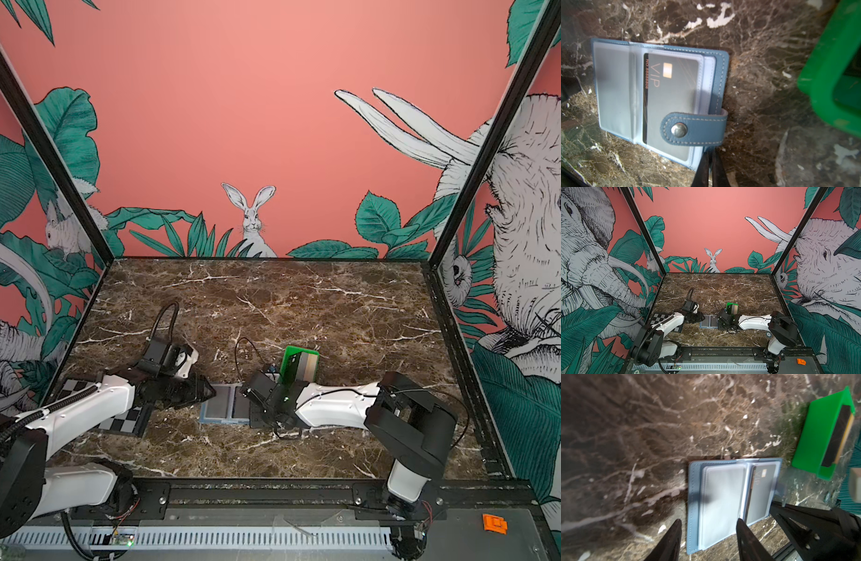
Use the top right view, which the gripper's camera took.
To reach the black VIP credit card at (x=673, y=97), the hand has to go left.
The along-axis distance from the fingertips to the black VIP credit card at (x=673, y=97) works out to 0.019 m.
